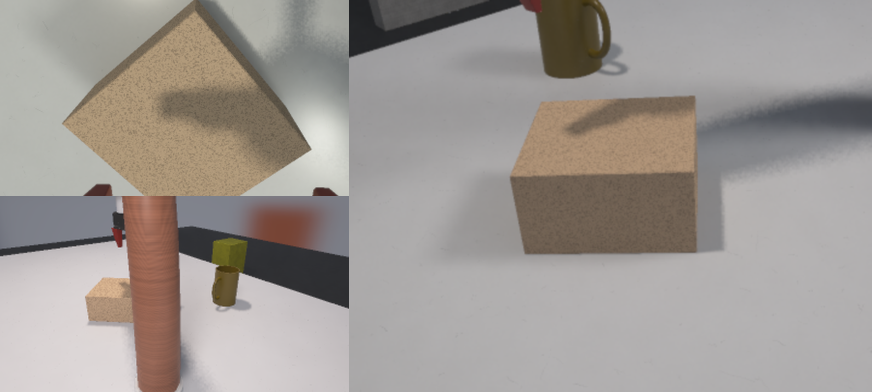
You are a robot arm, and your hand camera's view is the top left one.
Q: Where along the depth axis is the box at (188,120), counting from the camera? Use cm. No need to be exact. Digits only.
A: 22
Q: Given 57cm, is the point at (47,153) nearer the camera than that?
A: yep
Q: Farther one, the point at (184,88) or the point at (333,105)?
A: point at (333,105)
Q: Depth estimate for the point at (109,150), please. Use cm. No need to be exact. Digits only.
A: 24
